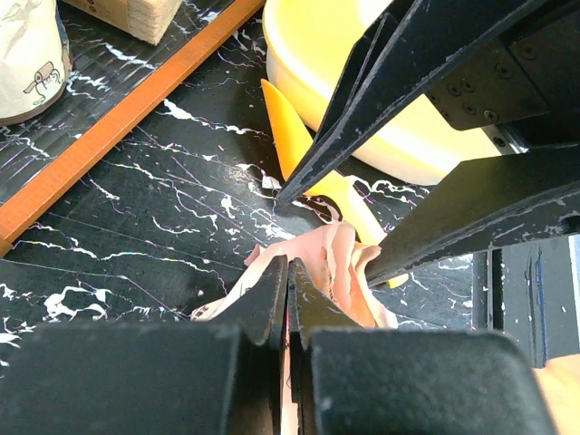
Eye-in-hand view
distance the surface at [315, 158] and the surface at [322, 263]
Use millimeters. 42
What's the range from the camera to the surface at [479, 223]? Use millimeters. 116
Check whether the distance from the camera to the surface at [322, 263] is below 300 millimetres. yes
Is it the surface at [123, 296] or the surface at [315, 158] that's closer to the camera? surface at [315, 158]
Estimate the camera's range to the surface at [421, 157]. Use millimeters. 311
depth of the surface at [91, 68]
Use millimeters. 312
